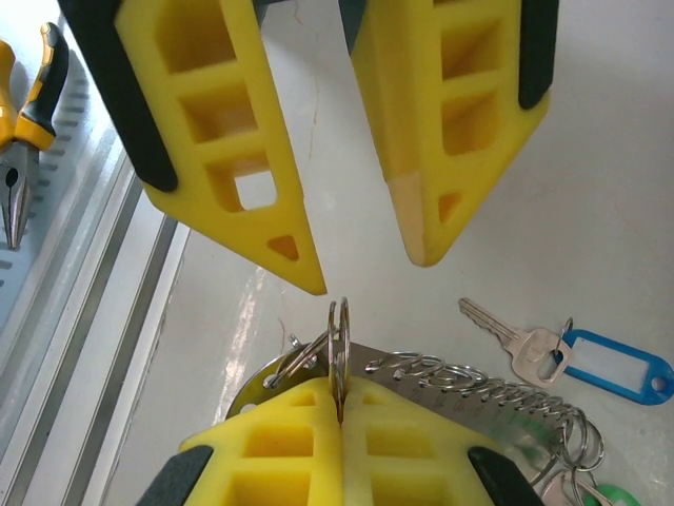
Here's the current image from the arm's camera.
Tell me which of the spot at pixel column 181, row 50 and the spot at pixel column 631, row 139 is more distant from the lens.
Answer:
spot at pixel column 631, row 139
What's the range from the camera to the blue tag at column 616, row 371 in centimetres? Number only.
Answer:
18.1
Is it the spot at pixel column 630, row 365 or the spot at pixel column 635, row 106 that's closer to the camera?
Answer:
spot at pixel column 630, row 365
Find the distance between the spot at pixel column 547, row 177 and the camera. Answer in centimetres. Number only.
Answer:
21.6
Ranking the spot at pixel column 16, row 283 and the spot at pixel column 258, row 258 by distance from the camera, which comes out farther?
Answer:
spot at pixel column 16, row 283
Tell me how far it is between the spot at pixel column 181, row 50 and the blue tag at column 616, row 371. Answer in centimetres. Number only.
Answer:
20.7
